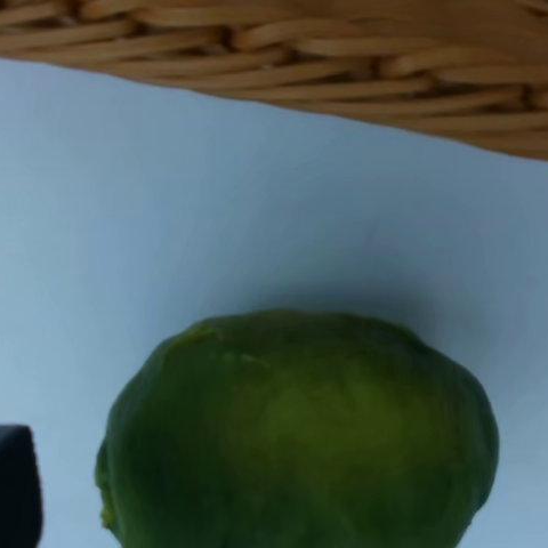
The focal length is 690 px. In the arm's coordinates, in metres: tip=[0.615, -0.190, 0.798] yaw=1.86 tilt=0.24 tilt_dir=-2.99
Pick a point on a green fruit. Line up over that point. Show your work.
Green fruit: pixel (296, 433)
Going straight down, the gripper lands at: (309, 427)
Offset right in the image ≈ -0.002 m
Offset up in the image ≈ -0.001 m
Image right, in the arm's axes = (cos(yaw), sin(yaw)) = (cos(1.86), sin(1.86)) = (-0.285, 0.958)
Image up, in the arm's axes = (-sin(yaw), cos(yaw)) = (-0.958, -0.285)
Move = offset right * image right + offset up * image up = -0.002 * (-0.285, 0.958) + (-0.001) * (-0.958, -0.285) = (0.002, -0.002) m
Target = tip + move = (0.615, -0.190) + (0.002, -0.002) = (0.617, -0.192) m
Length of the move = sqrt(0.002^2 + (-0.002)^2) = 0.003 m
Lined up to begin with (within 0.02 m)? 0.003 < 0.02, so yes
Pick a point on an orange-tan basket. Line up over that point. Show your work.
Orange-tan basket: pixel (300, 57)
Going straight down, the gripper lands at: (309, 427)
Offset right in the image ≈ -0.001 m
Offset up in the image ≈ 0.069 m
Image right, in the arm's axes = (cos(yaw), sin(yaw)) = (cos(1.86), sin(1.86)) = (-0.285, 0.958)
Image up, in the arm's axes = (-sin(yaw), cos(yaw)) = (-0.958, -0.285)
Move = offset right * image right + offset up * image up = -0.001 * (-0.285, 0.958) + 0.069 * (-0.958, -0.285) = (-0.066, -0.021) m
Target = tip + move = (0.615, -0.190) + (-0.066, -0.021) = (0.549, -0.211) m
Length of the move = sqrt((-0.066)^2 + (-0.021)^2) = 0.069 m
Lined up to begin with (within 0.02 m)? 0.069 >= 0.02, so no
